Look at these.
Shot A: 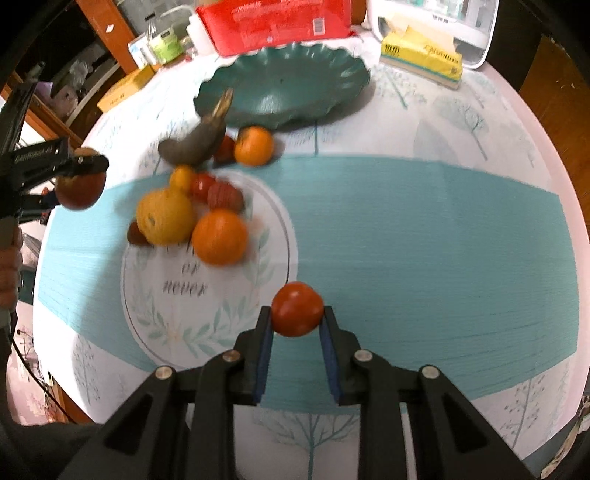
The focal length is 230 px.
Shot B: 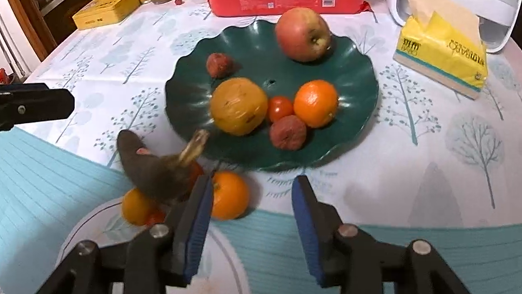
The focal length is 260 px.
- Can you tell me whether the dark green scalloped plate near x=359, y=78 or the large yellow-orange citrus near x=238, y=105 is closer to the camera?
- The large yellow-orange citrus
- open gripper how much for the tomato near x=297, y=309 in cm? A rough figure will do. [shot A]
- 3 cm
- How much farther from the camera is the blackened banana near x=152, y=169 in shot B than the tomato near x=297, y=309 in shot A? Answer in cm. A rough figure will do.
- 7 cm
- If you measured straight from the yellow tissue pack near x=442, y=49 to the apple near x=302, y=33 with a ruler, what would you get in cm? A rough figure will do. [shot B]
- 19 cm
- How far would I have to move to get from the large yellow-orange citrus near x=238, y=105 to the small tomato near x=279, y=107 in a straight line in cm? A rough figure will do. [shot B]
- 4 cm
